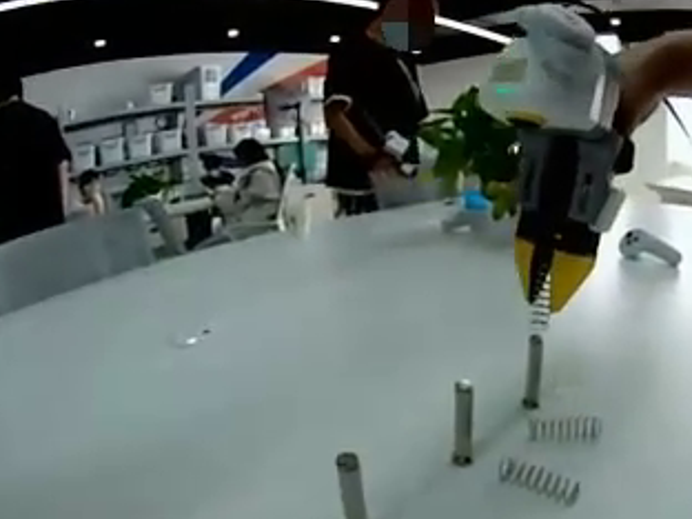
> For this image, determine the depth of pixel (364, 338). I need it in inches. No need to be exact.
20 inches
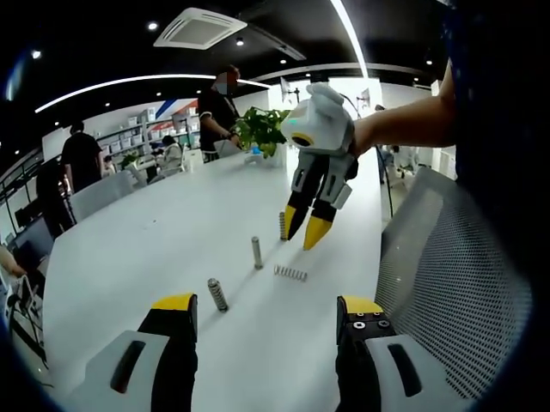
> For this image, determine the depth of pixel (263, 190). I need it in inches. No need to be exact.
25 inches
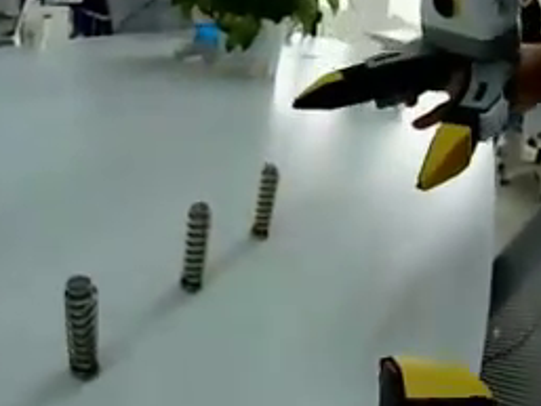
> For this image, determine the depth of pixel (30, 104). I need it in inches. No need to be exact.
23 inches
